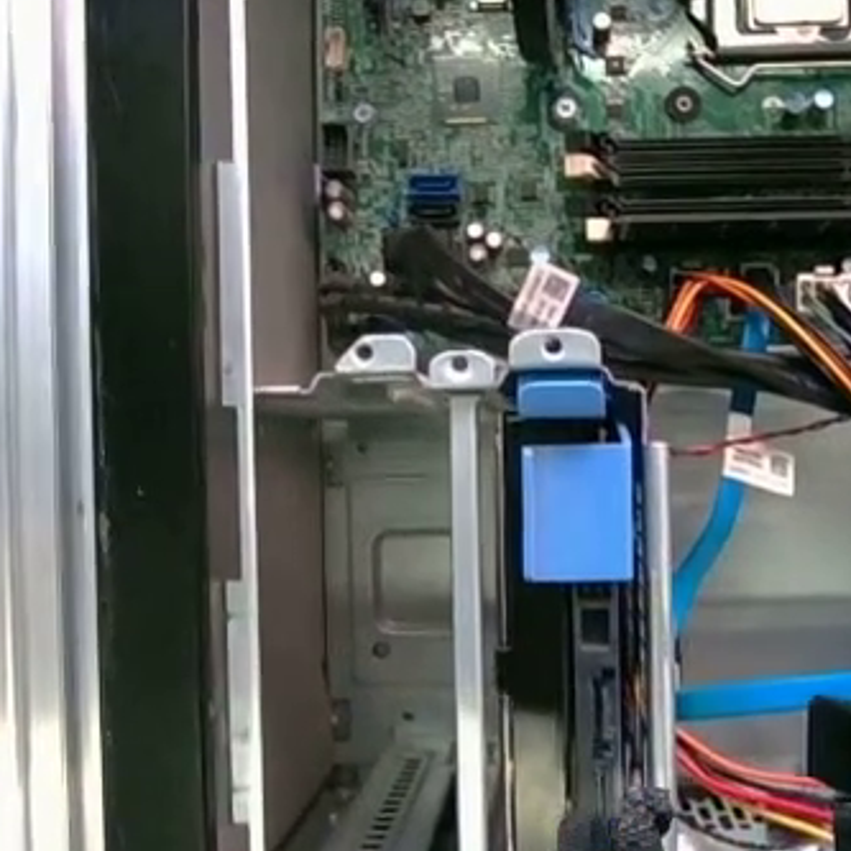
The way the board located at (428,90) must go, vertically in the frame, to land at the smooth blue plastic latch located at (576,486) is down.
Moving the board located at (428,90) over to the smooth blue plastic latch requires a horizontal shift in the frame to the right.
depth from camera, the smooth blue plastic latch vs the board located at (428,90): closer
